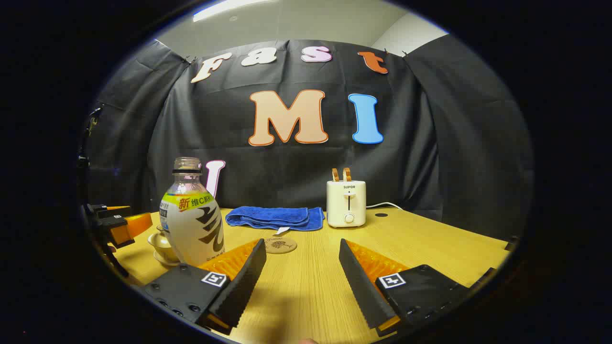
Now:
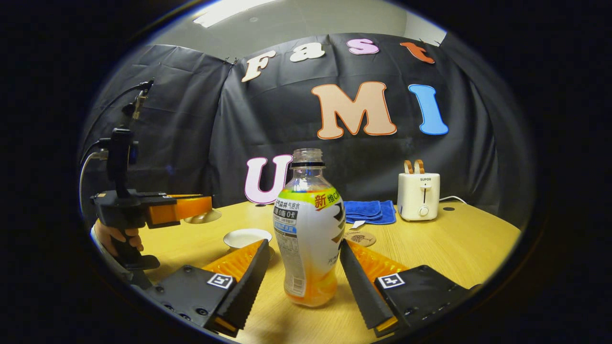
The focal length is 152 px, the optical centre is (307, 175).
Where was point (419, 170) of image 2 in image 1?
[345, 178]
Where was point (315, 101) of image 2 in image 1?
[251, 107]
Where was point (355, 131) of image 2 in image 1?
[285, 139]
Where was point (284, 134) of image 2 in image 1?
[219, 138]
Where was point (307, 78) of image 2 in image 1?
[250, 83]
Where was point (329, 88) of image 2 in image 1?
[267, 95]
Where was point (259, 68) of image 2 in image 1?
[210, 69]
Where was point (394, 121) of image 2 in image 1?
[327, 129]
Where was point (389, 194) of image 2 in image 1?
[320, 201]
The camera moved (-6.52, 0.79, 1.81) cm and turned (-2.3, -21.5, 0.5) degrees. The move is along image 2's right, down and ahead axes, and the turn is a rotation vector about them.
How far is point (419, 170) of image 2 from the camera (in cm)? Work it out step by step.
In image 1: (345, 178)
Lens distortion: too large to triangulate
Estimated depth ≈ 44.4 cm
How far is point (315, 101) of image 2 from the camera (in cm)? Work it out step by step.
In image 1: (251, 107)
Lens distortion: too large to triangulate
Estimated depth ≈ 68.7 cm
